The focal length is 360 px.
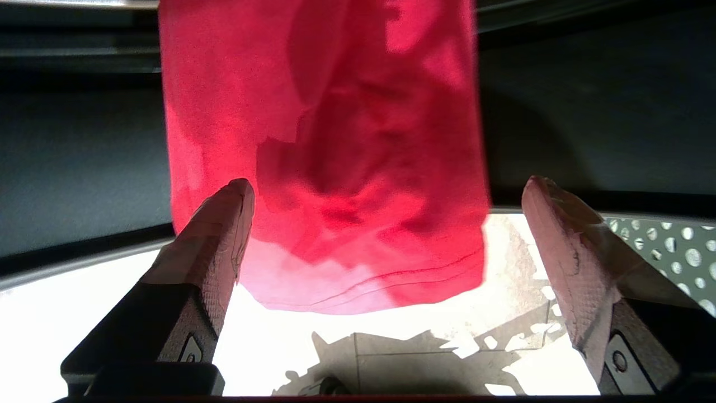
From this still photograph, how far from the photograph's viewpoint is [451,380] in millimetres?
628

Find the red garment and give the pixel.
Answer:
[336,168]
